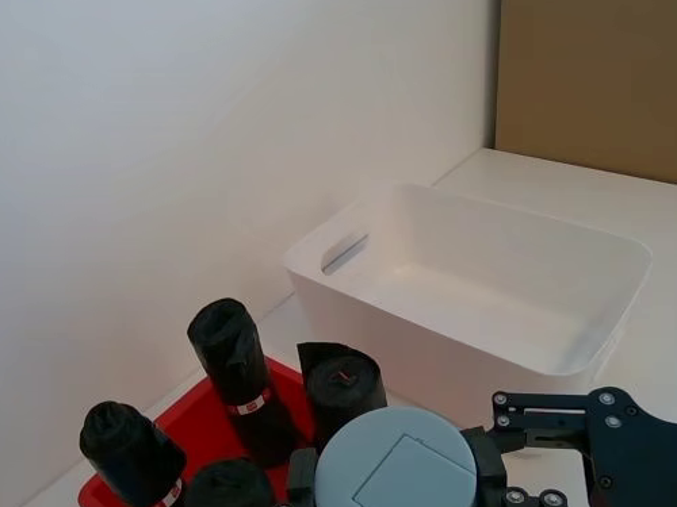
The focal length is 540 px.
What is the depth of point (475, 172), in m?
0.873
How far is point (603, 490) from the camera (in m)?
0.186
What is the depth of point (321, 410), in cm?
31.0
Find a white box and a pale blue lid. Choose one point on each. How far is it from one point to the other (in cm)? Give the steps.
White box: at (345, 244), depth ≈ 59.4 cm
Pale blue lid: at (405, 492), depth ≈ 16.1 cm
Gap in the image plane ≈ 12.0 cm
Depth gap = 59.4 − 16.1 = 43.3 cm
Straight-line distance = √(gap in the image plane² + depth gap²) = √(12.0² + 43.3²) = 44.9 cm
